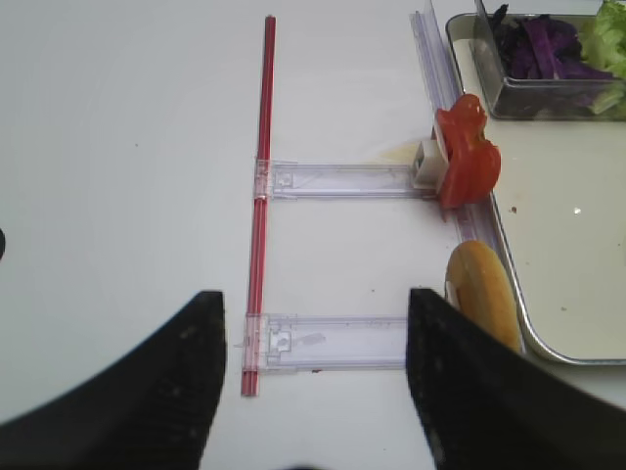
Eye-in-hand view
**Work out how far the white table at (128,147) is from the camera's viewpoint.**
426 mm

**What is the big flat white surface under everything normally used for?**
Putting things on or working at

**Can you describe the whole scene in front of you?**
I'm looking down at a white surface with a long thin red strip and several clear plastic strips laid out on it. On the right are a bright red object, a tan-orange rounded object and a pale tray, with a container of leafy purple and green pieces in the top corner. Two dark gripper fingers show at the bottom of the view.

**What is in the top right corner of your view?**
It's a container holding what look like purple and green leafy vegetables.

